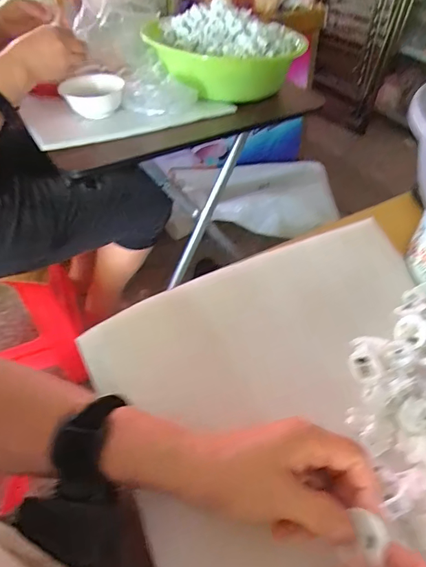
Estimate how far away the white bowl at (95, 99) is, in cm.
78.7
